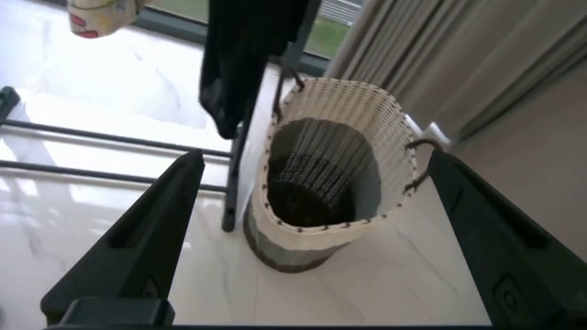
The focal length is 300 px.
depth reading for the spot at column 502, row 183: 131.7 cm.
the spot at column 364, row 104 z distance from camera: 91.0 cm.
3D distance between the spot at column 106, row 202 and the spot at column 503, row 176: 155.6 cm.
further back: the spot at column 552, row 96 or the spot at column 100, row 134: The spot at column 552, row 96.
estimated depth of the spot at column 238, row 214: 102.6 cm.
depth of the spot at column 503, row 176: 131.8 cm.
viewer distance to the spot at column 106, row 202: 87.2 cm.
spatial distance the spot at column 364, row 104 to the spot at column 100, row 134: 86.2 cm.
